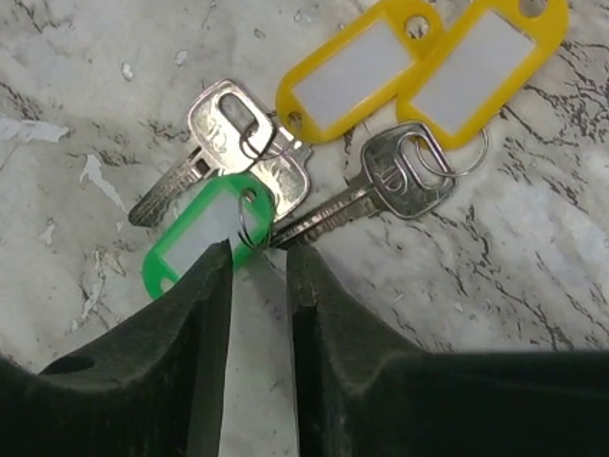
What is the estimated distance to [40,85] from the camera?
0.166 metres

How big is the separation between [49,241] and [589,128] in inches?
6.19

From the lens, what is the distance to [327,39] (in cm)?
14.7

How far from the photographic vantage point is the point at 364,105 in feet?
0.478

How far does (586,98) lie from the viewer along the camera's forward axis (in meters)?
0.139

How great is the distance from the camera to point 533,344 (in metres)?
0.152

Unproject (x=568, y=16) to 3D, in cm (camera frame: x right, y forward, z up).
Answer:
(6.0, 12.5, 4.8)

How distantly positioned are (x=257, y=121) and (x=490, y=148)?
0.062 metres

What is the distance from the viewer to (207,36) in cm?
15.4

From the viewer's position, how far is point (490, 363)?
1.39 inches

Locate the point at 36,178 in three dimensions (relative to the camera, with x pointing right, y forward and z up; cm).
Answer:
(-8.4, 17.2, 1.6)

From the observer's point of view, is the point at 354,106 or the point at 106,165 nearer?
the point at 354,106

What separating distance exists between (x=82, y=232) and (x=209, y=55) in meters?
0.067

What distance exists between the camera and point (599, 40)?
0.136 metres

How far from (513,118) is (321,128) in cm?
4.9

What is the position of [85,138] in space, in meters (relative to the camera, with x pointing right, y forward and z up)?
(-0.066, 0.166, 0.027)

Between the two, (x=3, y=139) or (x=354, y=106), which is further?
(x=3, y=139)

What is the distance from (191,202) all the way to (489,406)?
13.8 cm

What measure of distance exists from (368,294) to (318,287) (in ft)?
0.164

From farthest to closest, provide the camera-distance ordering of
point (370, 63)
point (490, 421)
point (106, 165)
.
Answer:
point (106, 165) > point (370, 63) > point (490, 421)

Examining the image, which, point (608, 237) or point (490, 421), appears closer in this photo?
point (490, 421)

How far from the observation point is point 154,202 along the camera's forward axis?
0.541 ft

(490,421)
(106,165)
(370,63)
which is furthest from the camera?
(106,165)
